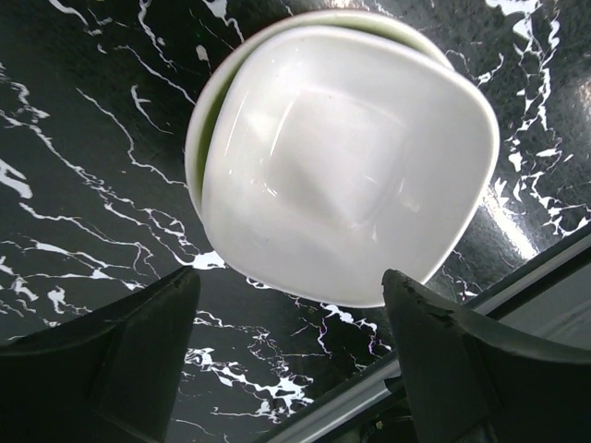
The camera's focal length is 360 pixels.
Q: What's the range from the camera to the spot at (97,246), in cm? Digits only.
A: 21.6
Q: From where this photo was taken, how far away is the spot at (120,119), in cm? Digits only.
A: 17.9
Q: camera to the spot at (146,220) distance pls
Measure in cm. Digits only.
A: 21.1
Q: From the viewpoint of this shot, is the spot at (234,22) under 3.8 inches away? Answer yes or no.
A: no
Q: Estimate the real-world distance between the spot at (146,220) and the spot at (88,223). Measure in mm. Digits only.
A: 33
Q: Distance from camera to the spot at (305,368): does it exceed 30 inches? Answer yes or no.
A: no
